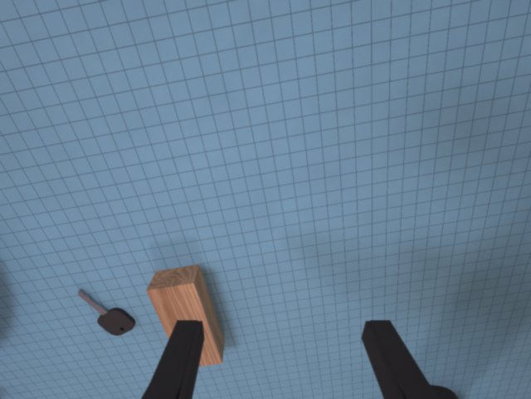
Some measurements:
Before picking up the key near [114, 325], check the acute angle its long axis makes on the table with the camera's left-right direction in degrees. 60 deg
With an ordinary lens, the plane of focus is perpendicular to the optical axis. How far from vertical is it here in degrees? 65 deg
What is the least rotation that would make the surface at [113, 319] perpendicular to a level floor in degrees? 90 deg
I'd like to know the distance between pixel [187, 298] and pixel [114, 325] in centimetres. 8 centimetres
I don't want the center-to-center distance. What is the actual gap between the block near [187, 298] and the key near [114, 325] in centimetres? 3 centimetres
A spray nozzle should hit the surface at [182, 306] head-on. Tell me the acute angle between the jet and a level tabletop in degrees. 90 deg
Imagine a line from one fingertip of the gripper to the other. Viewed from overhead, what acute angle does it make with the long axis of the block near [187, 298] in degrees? 80 deg
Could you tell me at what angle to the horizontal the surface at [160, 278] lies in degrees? 90 deg
